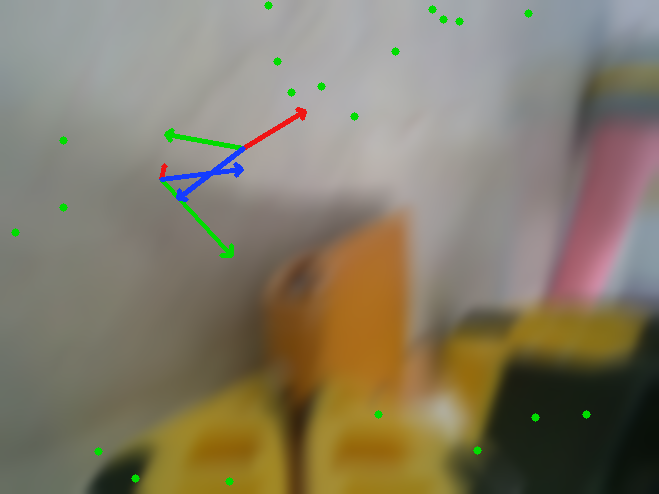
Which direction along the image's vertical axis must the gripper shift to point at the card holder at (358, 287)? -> up
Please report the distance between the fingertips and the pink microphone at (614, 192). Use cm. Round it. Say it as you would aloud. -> twenty-five centimetres
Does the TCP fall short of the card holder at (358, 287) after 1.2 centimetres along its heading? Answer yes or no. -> yes
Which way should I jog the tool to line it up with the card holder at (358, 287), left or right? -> right
